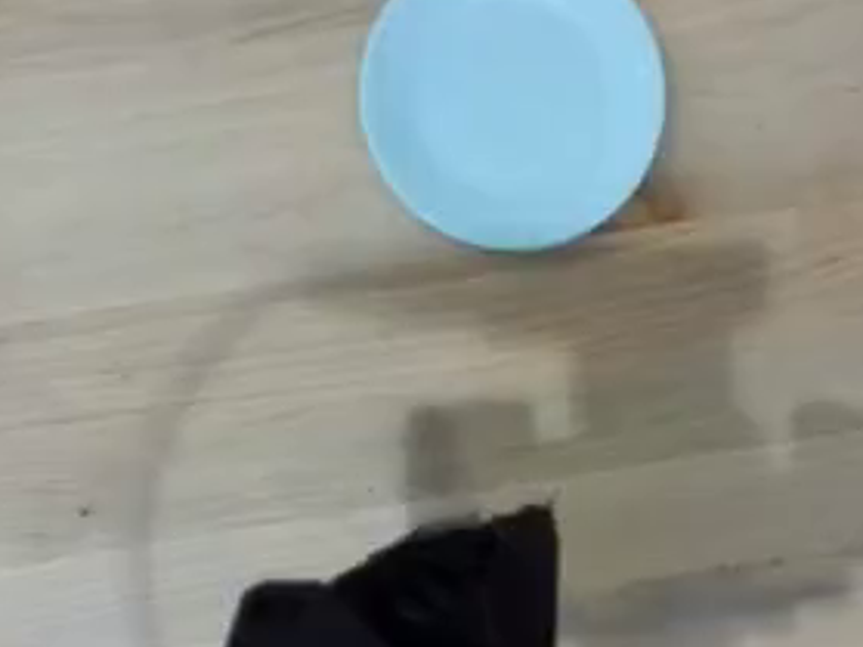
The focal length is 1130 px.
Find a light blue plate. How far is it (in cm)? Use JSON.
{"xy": [515, 97], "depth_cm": 42.7}
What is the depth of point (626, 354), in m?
0.442
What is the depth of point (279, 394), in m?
0.437
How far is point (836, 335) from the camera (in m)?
0.446
